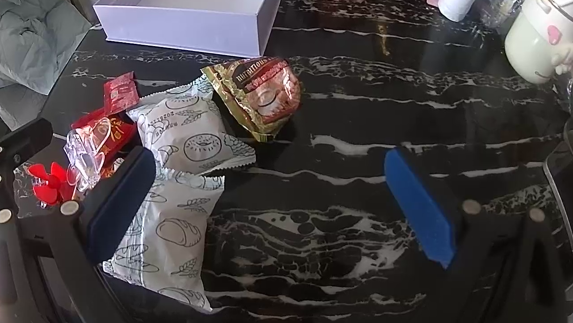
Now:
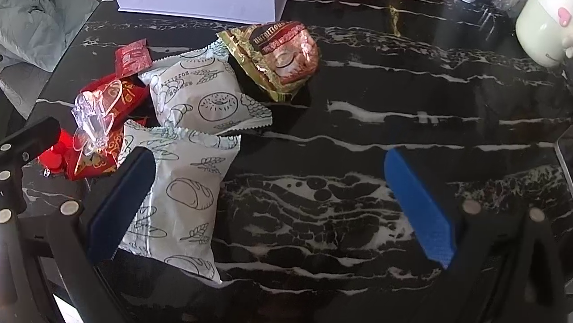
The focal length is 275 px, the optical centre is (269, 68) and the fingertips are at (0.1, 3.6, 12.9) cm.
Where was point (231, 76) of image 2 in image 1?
[215, 116]
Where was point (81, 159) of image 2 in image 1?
[75, 194]
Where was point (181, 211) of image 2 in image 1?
[171, 249]
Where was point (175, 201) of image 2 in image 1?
[165, 241]
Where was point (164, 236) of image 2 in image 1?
[156, 271]
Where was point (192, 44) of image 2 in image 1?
[178, 79]
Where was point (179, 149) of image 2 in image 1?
[167, 190]
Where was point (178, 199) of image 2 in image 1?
[167, 238]
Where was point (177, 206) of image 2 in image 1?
[166, 245]
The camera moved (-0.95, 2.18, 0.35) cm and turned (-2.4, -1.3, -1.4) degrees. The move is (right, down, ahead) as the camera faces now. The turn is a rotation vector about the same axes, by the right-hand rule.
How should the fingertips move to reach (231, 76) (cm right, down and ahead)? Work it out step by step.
Match in image 1: (215, 116)
Lens distortion: small
Corrected for the turn = (215, 116) rotated by (2.4, 1.3, 1.4) degrees = (221, 103)
Disparity in y = 103 - 76 = 27 px
Pixels from centre = 103 - 68 = 35 px
Depth = (focal length * move down - pixels from centre * move ahead) / disparity = (275 * 2.18 - 35 * 0.35) / 27 = (599.5 - 12.25) / 27 = 587.25 / 27 = 21.8 cm
Right of the camera = (x - centre x) * depth / focal length = (231 - 269) * 21.8 / 275 = -3.0 cm
Down from the camera = (y - centre y) * depth / focal length = (76 - 68) * 21.8 / 275 = 0.6 cm
Offset = (right, down, depth) - fingertips = (-3.0, 0.6, 21.8) - (0.1, 3.6, 12.9) = (-3.1, -3.0, 8.9) cm
Is that point where the fingertips would close? no
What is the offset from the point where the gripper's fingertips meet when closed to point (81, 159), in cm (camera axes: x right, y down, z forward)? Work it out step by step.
Match in image 1: (75, 194)
Lens distortion: too large to triangulate
Depth by eye: about 17.8 cm
Right of the camera: about -15.5 cm
Down from the camera: about 7.5 cm
Offset = (right, down, depth) - fingertips = (-15.5, 7.5, 17.8) - (0.1, 3.6, 12.9) = (-15.6, 3.9, 4.9) cm
Is that point where the fingertips would close? no
